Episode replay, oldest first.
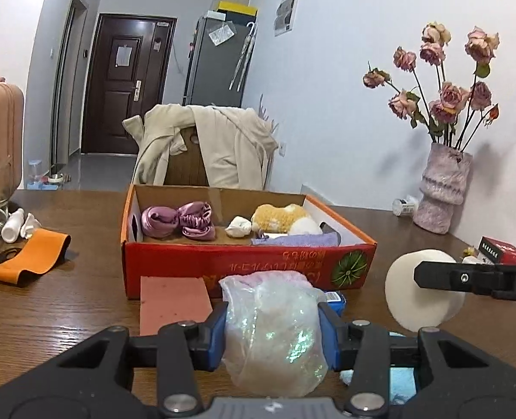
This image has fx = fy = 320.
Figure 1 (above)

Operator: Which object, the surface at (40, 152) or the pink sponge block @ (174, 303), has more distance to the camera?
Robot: surface at (40, 152)
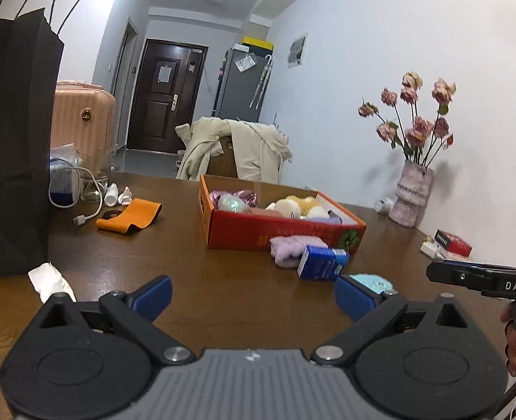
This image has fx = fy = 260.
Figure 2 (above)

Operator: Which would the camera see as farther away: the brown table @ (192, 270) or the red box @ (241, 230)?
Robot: red box
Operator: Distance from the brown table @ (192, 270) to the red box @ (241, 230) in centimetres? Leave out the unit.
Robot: 11.2
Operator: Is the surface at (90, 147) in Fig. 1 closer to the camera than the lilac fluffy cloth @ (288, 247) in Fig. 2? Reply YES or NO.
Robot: NO
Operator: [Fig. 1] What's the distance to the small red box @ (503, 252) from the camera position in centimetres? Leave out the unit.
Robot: 53.5
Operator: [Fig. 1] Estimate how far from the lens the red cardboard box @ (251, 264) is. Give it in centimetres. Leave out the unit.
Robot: 36.0
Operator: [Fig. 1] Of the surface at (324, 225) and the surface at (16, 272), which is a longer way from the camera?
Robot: surface at (324, 225)
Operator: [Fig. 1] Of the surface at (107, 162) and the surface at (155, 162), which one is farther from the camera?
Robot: surface at (107, 162)
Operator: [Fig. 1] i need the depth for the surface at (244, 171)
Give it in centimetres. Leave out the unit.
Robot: 122.4
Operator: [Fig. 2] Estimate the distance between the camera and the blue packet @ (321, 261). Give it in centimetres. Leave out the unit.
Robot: 39.9
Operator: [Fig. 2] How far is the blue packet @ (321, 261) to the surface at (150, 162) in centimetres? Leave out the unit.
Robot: 388.2
